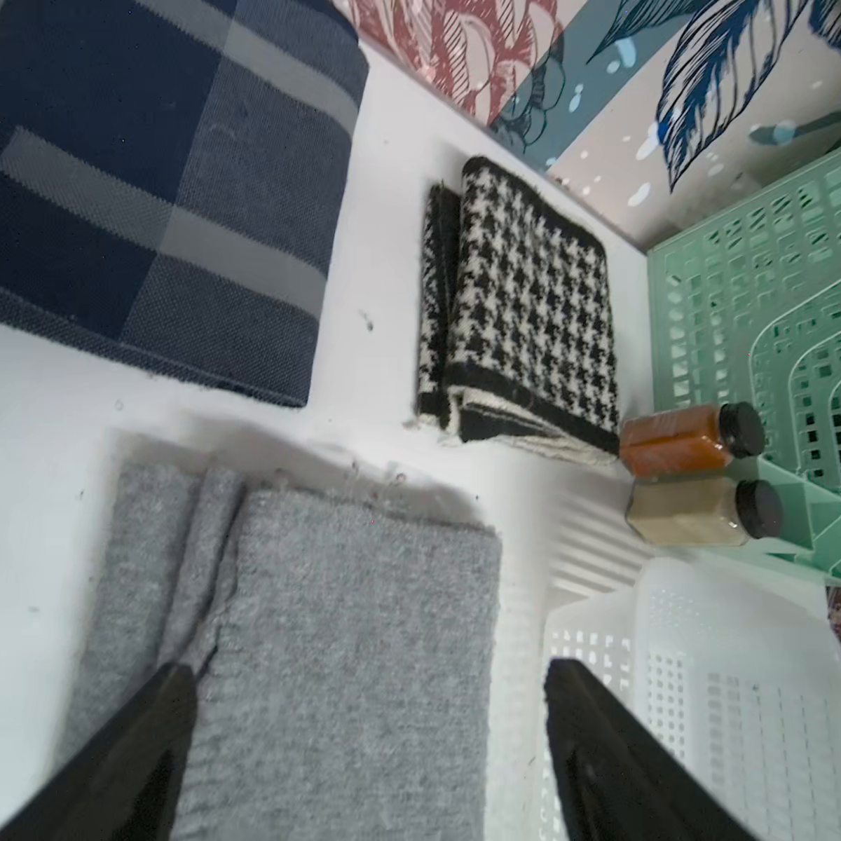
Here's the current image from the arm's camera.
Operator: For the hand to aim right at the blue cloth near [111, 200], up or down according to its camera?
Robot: up
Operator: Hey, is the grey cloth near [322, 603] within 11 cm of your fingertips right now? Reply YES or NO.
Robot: NO
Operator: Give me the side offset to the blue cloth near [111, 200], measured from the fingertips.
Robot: left 14.4 cm
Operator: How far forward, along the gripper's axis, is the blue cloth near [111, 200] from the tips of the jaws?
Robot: 22.0 cm
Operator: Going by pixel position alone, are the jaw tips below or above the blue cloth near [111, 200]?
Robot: below
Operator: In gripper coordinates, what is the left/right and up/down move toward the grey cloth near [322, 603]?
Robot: left 2.7 cm and down 10.6 cm
